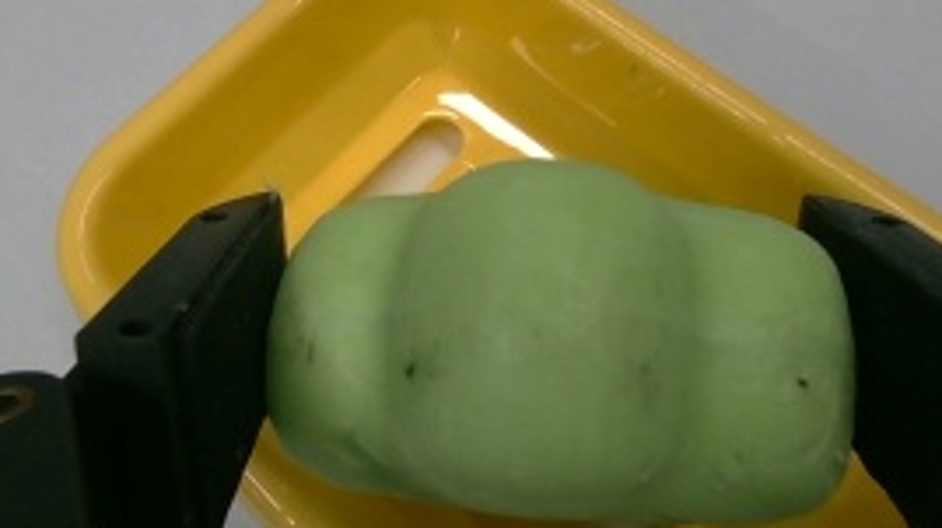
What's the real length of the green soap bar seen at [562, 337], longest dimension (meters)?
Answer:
Approximately 0.061 m
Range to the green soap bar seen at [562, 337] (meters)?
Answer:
Approximately 0.063 m
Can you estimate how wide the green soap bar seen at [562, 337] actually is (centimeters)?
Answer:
Approximately 3.3 cm
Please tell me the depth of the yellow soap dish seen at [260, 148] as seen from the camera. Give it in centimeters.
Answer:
Approximately 14.0 cm
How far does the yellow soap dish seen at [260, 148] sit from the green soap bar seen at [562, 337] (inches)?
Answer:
Approximately 3.6 in
